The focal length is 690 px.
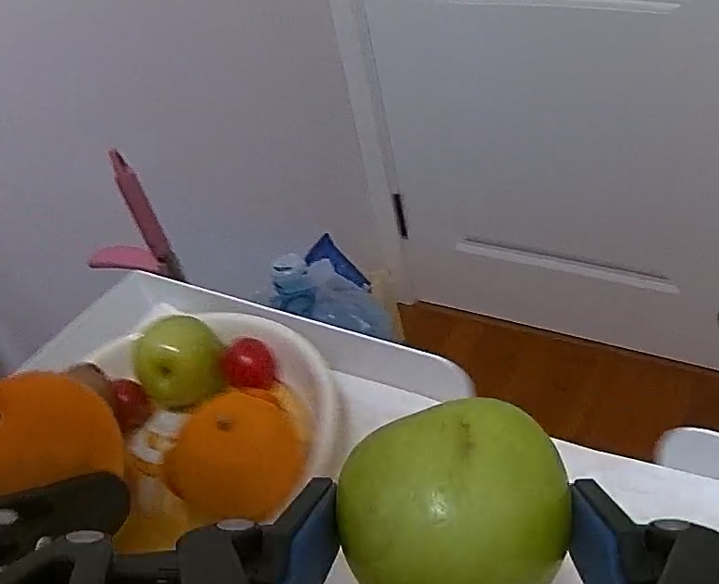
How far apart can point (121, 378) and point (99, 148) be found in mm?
634

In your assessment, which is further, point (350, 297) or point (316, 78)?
point (316, 78)

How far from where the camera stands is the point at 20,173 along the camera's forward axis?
0.86 meters

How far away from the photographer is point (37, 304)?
0.92m

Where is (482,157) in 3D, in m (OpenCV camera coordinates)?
(0.237, -0.265, 1.321)

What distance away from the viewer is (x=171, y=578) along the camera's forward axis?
0.09 metres

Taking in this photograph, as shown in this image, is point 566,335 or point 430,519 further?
point 566,335

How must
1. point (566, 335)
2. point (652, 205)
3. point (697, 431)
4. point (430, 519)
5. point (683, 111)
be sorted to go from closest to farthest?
point (430, 519) → point (697, 431) → point (683, 111) → point (652, 205) → point (566, 335)

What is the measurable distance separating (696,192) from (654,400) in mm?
440

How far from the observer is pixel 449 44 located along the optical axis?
1213 millimetres

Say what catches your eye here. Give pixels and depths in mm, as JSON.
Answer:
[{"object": "green apple", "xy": [453, 510], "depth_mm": 110}]

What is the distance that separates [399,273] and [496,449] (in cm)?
152.1

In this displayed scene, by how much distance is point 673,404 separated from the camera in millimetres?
1264

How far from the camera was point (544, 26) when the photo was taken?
3.548 feet

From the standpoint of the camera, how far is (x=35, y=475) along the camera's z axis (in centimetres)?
16.2

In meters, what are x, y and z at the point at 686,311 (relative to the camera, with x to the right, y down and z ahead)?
(0.641, 0.033, 1.254)

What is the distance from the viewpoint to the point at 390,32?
1267 mm

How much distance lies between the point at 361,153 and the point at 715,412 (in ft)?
3.00
